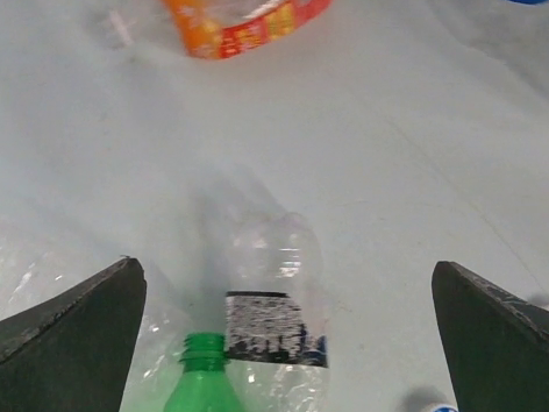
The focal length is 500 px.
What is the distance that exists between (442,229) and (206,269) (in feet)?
0.581

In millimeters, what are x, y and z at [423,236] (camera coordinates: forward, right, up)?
(368, 111, -23)

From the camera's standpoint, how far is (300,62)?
425 millimetres

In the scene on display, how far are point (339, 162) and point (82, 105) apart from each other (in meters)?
0.212

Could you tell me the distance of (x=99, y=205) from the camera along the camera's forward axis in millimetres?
377

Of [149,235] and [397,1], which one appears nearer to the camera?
[149,235]

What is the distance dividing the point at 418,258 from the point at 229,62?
0.732 feet

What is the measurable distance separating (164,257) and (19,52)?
22.5 cm

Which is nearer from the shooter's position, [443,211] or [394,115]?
[443,211]

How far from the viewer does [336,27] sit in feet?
1.440

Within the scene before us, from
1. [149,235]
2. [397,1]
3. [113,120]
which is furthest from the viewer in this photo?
[397,1]

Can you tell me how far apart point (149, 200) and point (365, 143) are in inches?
6.82

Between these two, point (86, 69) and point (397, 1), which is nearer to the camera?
point (86, 69)

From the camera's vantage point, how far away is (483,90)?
1.365 ft

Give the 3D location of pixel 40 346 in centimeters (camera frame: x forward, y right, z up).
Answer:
(9.8, -4.5, -2.7)

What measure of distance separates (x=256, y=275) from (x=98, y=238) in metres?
0.135

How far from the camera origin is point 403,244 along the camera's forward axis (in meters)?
0.366

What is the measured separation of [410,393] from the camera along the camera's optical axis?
0.328 m

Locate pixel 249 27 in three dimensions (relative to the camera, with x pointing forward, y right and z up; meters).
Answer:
(0.389, -0.019, 0.138)

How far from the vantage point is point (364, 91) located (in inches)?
16.32

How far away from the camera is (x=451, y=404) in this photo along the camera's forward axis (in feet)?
1.068

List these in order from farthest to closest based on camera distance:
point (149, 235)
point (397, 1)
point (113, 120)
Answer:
1. point (397, 1)
2. point (113, 120)
3. point (149, 235)

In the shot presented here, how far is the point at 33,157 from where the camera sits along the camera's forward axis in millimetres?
391
